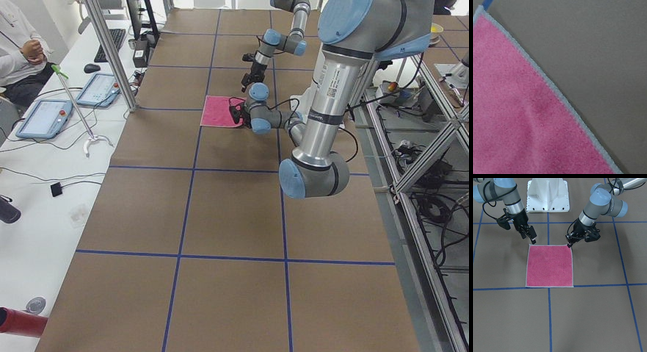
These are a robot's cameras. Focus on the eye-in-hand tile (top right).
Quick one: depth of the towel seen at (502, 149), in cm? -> 25.8 centimetres
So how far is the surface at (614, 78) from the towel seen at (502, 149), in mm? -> 123 millimetres
